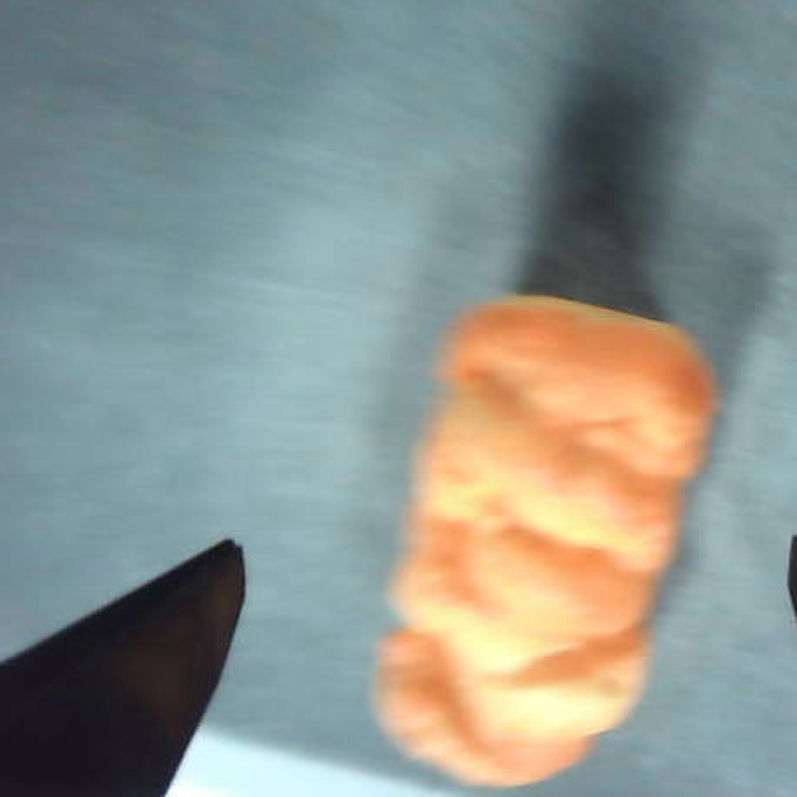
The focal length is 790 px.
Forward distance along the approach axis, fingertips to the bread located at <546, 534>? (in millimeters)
23

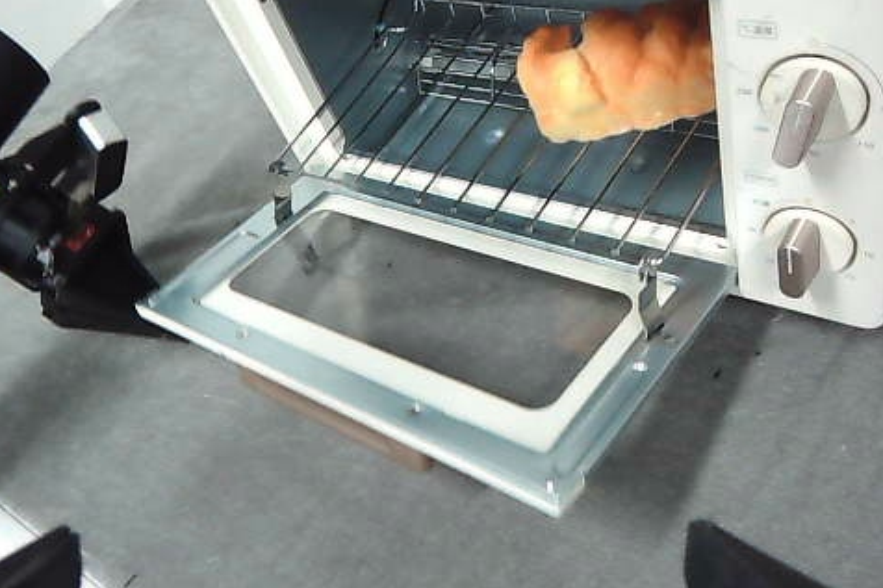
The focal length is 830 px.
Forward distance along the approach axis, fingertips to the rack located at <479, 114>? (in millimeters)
421

